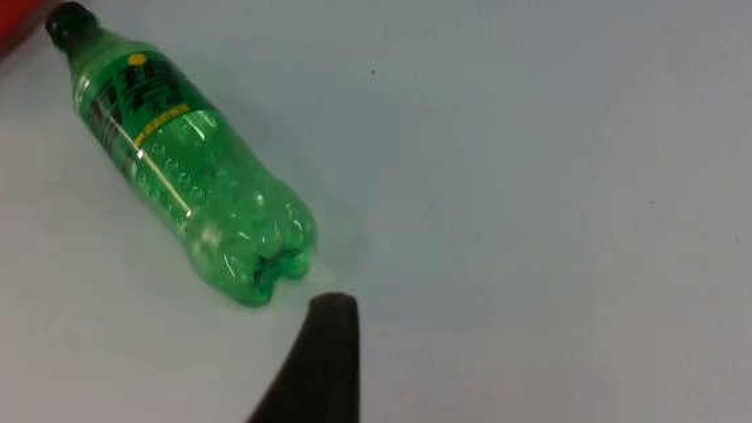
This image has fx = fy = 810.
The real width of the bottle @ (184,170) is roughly 6.2 centimeters.
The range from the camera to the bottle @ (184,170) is 42.7 centimeters.
